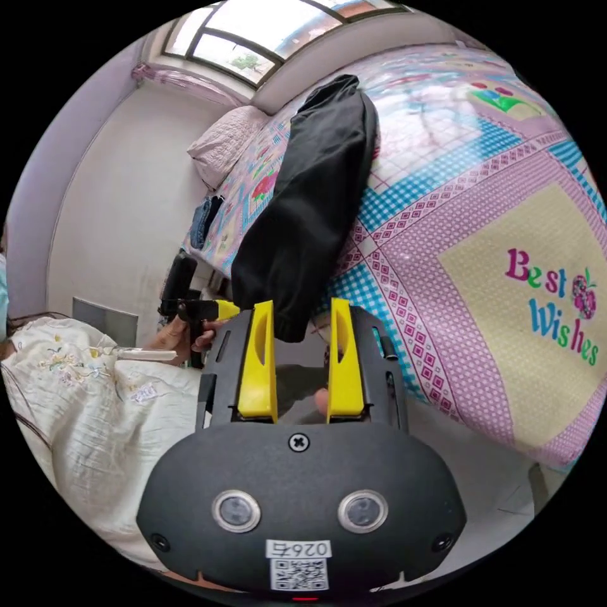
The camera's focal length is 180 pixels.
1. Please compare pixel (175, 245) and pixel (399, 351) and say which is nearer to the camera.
pixel (399, 351)
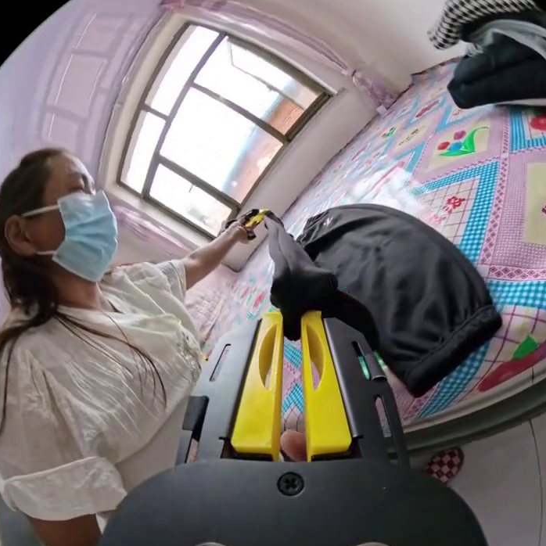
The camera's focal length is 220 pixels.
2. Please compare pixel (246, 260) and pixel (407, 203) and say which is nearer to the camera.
pixel (407, 203)
